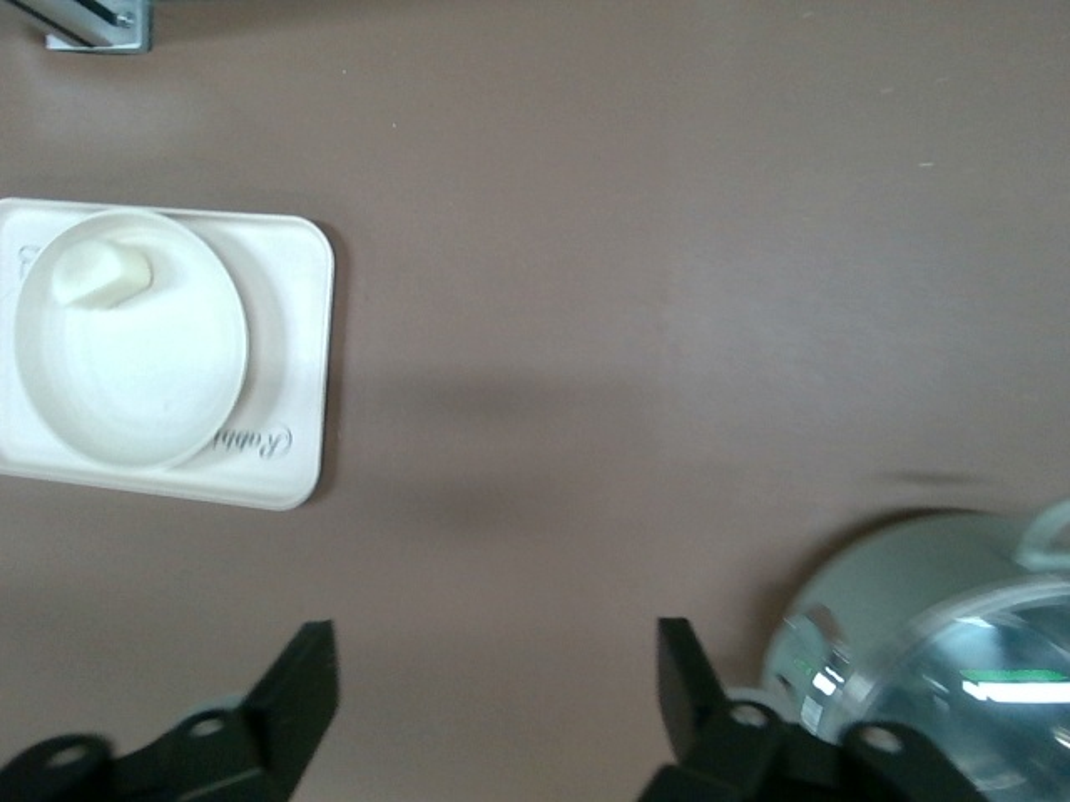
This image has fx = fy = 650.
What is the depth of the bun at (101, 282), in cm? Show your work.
Actual size: about 4.9 cm
Edges: (101, 241), (101, 306)
Size in pixels = 306 - 241 = 65 px
Distance = focal length * actual size / size in pixels = 650 * 4.9 / 65 = 49.0 cm
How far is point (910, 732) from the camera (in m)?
0.100
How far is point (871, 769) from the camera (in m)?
0.093
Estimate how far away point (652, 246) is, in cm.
45.1
